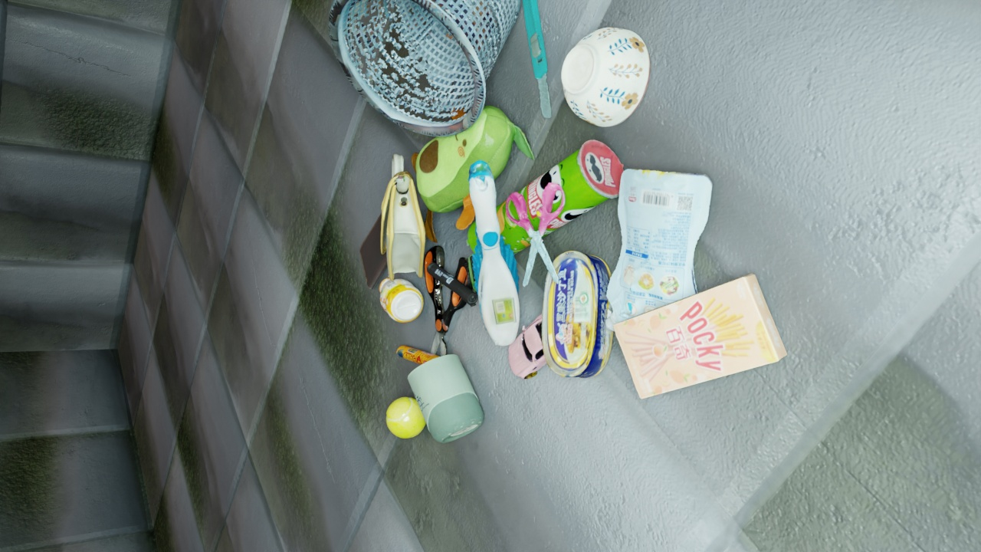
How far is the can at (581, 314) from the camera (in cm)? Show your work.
Opposite edges: (577, 251), (577, 377)
Actual size across the view ≈ 14.7 cm
Size in pixels = 377 − 251 = 126 px
Focal length ≈ 700 px
Depth = focal length × actual size / size in pixels = 700 × 14.7 / 126 = 81.7 cm
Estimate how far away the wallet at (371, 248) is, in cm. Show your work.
Opposite edges: (381, 216), (369, 288)
Actual size across the view ≈ 13.2 cm
Size in pixels = √((381 − 369)² + (288 − 216)²) = 73 px
Depth = focal length × actual size / size in pixels = 700 × 13.2 / 73 = 126.6 cm
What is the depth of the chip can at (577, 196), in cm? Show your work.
Opposite edges: (466, 240), (622, 165)
Actual size across the view ≈ 21.8 cm
Size in pixels = √((622 − 466)² + (240 − 165)²) = 173 px
Depth = focal length × actual size / size in pixels = 700 × 21.8 / 173 = 88.2 cm
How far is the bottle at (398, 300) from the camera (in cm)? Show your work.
Opposite edges: (401, 278), (401, 323)
Actual size across the view ≈ 7.4 cm
Size in pixels = 323 − 278 = 45 px
Depth = focal length × actual size / size in pixels = 700 × 7.4 / 45 = 115.1 cm
